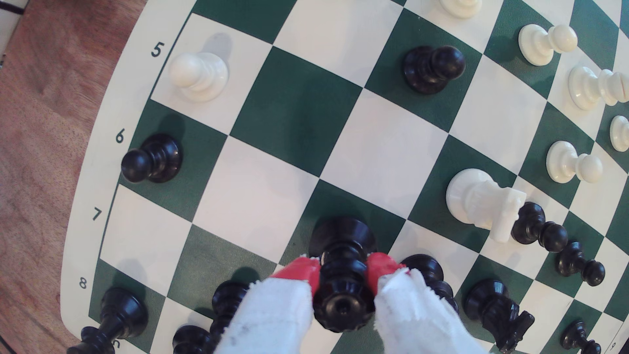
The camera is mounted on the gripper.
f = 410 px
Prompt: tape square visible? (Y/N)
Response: N

